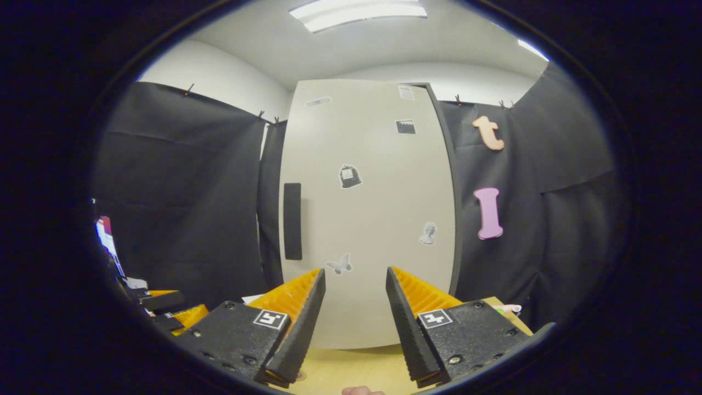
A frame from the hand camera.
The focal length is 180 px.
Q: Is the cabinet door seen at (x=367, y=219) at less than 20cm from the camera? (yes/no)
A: No
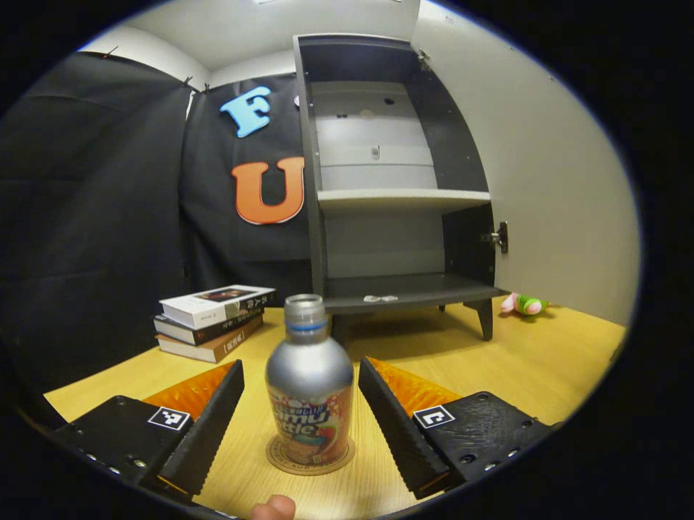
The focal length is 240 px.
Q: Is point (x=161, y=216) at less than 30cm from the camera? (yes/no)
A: No
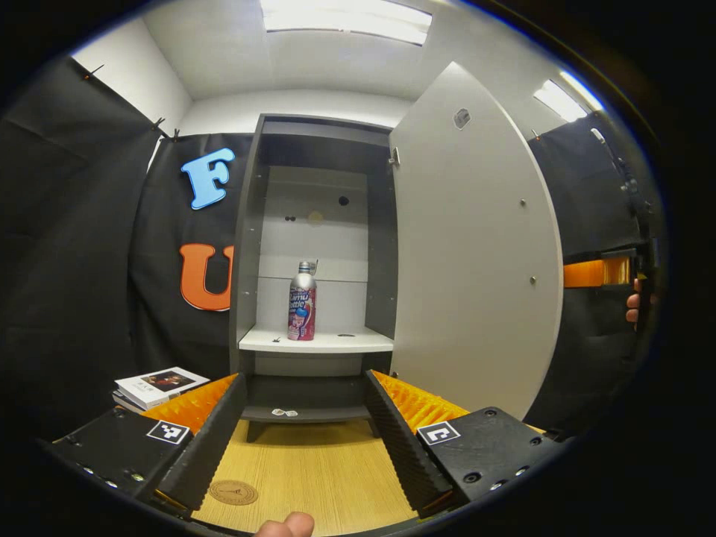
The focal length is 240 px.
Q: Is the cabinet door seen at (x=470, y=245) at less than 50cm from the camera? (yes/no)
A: Yes
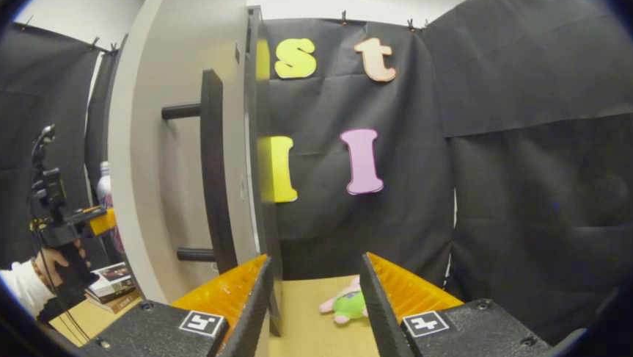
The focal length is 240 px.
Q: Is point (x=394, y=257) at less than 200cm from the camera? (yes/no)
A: Yes
